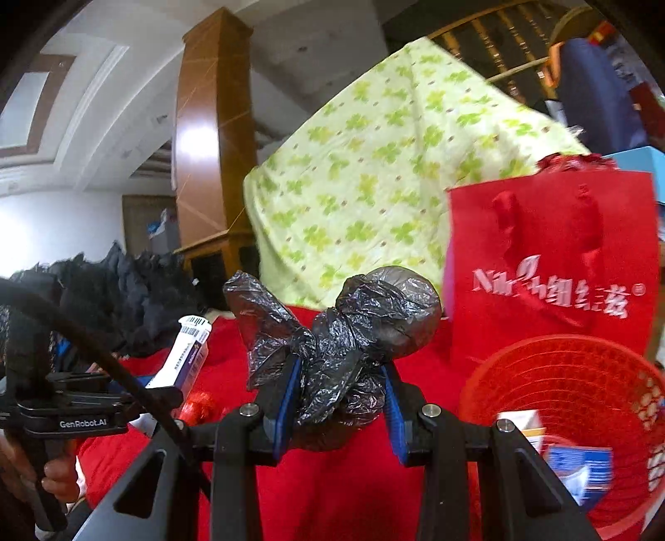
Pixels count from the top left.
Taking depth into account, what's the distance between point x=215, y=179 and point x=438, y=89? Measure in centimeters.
110.0 cm
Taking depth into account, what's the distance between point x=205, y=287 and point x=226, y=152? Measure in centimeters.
72.8 cm
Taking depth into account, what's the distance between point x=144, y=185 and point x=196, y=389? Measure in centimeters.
474.3 cm
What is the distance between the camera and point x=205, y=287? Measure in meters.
1.229 m
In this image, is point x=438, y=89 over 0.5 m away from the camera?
Yes
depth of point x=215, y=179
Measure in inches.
42.3 in
